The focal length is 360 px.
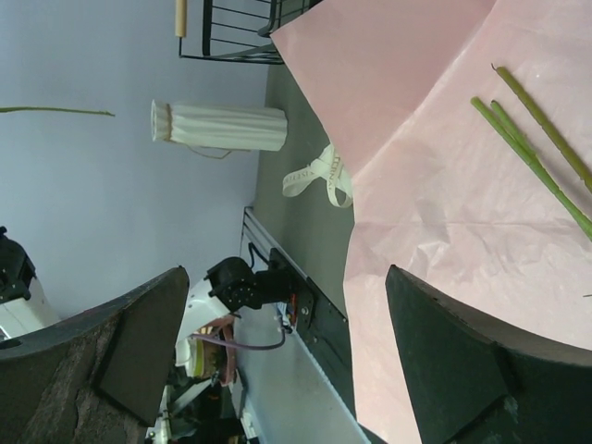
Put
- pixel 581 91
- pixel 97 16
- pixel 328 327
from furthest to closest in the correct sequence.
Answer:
pixel 97 16, pixel 328 327, pixel 581 91

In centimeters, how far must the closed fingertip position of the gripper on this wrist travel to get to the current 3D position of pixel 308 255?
49.1

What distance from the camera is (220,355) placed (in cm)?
105.9

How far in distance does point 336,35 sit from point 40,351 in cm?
31.0

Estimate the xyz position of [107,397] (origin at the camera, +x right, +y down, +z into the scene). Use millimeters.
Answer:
(-44, 40, 83)

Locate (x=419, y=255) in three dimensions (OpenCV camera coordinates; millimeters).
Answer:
(131, 32, 383)

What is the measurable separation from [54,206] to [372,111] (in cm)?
70.1

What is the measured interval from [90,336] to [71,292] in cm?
90.4

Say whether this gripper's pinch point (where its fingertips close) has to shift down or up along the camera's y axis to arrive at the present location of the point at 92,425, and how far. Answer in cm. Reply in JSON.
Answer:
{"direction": "down", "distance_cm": 2.3}

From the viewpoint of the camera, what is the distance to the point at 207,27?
62.8 centimetres

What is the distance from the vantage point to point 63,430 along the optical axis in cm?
6.8

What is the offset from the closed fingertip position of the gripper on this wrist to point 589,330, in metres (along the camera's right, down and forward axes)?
(0.210, 0.054, 0.103)

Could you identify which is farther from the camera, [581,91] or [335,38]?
[335,38]

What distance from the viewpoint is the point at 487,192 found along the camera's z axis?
1.048ft

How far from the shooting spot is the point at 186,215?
87.6cm

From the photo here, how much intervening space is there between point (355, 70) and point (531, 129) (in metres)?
0.156

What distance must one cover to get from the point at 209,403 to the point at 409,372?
11.719 feet

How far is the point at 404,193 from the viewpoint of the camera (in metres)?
0.400

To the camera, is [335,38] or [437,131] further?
[437,131]

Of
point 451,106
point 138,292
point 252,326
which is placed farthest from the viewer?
point 252,326

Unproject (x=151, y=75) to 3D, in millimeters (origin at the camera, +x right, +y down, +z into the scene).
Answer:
(-294, -305, 732)

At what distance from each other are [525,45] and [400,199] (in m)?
0.178

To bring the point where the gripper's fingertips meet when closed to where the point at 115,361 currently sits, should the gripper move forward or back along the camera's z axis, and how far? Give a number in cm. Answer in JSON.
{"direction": "back", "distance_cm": 6.3}

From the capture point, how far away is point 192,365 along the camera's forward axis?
3.410 ft

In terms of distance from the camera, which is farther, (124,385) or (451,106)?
(451,106)

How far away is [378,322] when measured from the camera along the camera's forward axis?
0.429 m

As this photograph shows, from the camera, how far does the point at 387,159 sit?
0.415 m
